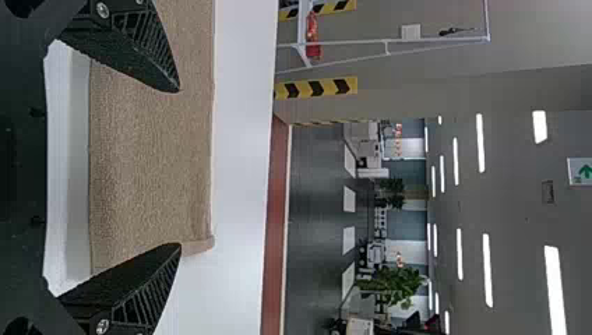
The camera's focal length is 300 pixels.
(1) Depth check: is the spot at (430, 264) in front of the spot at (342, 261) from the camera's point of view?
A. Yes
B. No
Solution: B
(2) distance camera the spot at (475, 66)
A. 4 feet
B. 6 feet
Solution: B
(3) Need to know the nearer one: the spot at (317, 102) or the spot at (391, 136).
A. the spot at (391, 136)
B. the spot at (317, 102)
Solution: B
